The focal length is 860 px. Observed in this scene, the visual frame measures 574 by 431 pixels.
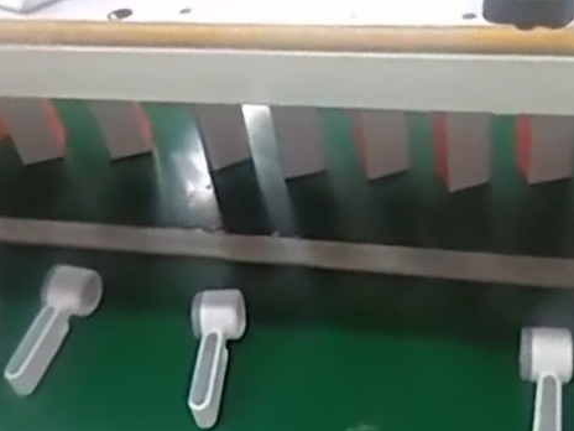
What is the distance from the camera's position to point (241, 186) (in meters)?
1.22

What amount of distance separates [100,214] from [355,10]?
2.958ft

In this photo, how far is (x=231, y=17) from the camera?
0.51 m

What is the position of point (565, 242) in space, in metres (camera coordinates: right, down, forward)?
(0.379, 0.036, 1.137)

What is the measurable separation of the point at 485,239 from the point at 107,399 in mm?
531

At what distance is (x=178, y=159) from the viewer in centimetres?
129.2

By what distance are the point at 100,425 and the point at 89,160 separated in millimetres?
450

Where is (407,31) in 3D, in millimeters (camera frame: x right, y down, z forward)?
(68, -103, 474)

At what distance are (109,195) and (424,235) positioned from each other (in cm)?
48.0

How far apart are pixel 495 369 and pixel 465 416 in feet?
0.23

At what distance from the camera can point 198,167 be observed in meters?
1.29

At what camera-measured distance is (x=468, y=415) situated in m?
0.90

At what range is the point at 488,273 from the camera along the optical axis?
1059 millimetres

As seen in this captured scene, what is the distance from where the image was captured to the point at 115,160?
1300 mm

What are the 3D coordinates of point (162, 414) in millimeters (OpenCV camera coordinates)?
(-136, 219, 971)

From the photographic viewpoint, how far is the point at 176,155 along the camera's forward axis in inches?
50.89

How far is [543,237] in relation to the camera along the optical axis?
45.02 inches
